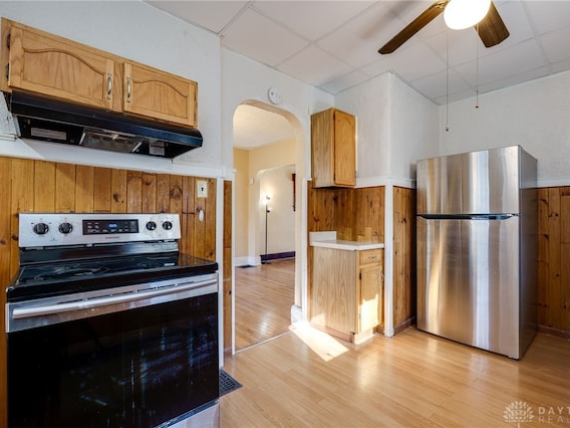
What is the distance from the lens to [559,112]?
269cm

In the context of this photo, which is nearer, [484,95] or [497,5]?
[497,5]

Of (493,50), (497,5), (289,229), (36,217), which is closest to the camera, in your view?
(36,217)

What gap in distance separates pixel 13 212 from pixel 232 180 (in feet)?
4.30

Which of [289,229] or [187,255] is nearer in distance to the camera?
[187,255]

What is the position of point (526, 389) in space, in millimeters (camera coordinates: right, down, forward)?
(1603, 1163, 1846)

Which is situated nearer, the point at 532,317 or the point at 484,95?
the point at 532,317

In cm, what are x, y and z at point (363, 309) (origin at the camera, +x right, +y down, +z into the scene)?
(72, 87, 258)

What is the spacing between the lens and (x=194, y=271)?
1.42 metres

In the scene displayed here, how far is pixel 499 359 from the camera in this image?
7.36ft

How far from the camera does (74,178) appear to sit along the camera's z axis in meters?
1.62

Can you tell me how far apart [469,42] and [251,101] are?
6.07 feet

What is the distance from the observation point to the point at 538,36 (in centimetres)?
216

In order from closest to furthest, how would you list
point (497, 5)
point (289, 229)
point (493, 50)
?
1. point (497, 5)
2. point (493, 50)
3. point (289, 229)

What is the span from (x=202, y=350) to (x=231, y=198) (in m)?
1.24

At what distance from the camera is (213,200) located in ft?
7.16

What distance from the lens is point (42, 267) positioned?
138cm

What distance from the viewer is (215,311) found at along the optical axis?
4.93 ft

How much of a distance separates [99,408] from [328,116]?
8.91 feet

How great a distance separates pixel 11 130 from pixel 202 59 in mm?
1238

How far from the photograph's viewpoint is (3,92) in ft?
4.13

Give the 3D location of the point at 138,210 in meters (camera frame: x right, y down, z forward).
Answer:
(-0.91, -0.02, 1.82)

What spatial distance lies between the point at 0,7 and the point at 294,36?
5.57 ft
